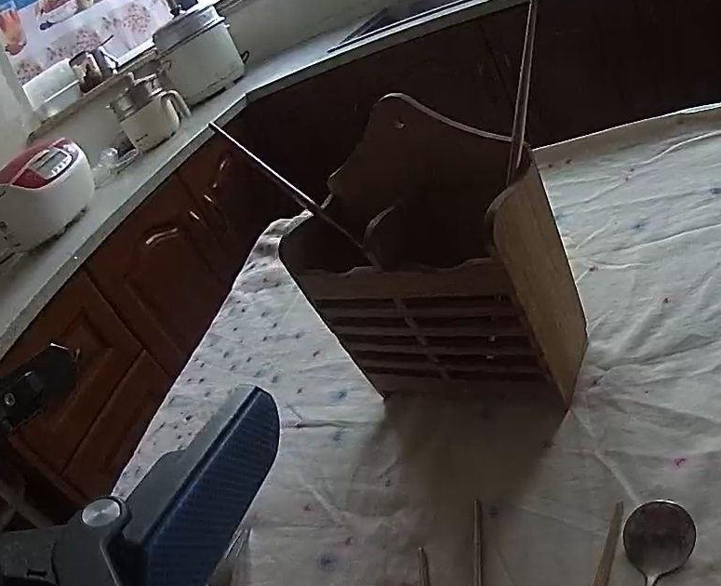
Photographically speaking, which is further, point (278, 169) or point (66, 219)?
point (278, 169)

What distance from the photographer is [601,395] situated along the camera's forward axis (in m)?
0.31

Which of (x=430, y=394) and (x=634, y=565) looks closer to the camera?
(x=634, y=565)

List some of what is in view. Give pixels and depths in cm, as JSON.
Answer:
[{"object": "metal spoon", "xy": [654, 545], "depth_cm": 21.9}]

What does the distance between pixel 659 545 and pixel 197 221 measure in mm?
1323

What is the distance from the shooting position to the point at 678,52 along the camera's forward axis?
1027 millimetres

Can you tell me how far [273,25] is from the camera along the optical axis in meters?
1.99

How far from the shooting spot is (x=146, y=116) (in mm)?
1519

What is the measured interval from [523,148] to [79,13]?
2129mm

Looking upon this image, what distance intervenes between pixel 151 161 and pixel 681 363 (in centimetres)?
140.2

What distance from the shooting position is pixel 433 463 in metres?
0.34

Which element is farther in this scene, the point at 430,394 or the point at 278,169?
the point at 278,169

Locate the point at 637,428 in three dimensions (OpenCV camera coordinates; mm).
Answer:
(147, 78, 281)

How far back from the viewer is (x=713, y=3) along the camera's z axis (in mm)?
917

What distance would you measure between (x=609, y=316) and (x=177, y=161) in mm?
1211

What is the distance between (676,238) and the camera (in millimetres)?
371

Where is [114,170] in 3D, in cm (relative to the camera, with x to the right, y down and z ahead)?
(-75.4, -33.2, 158.5)

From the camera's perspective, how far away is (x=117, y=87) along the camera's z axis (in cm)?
178.8
